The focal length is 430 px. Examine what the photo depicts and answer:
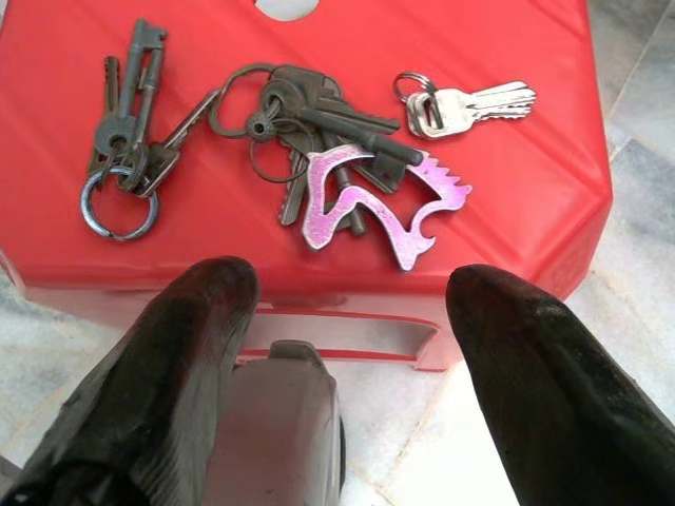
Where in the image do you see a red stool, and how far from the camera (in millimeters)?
(527, 200), 152 millimeters

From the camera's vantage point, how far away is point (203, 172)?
0.518 ft

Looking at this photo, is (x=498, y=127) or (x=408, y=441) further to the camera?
(x=408, y=441)

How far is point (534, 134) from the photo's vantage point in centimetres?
15.8

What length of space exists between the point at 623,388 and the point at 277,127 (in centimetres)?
13.3

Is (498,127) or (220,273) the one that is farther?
(498,127)

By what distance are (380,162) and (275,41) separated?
0.071 m

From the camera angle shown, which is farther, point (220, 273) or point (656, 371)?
point (656, 371)

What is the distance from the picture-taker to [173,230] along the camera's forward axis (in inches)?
6.04

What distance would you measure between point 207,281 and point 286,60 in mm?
120

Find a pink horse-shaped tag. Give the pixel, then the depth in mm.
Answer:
(378,203), 146 mm

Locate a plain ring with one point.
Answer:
(87, 211)

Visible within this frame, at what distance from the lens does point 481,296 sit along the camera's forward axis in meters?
0.085

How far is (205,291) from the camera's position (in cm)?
7.8

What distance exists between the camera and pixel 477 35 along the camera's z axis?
0.550 feet

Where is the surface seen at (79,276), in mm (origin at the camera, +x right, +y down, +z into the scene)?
(-95, 9, 155)

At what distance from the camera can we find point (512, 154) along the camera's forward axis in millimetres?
156

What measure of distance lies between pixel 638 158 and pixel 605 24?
0.720 feet

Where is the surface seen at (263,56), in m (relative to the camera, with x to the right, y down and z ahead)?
(-0.030, -0.079, 0.169)

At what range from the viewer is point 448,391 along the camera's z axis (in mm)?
517
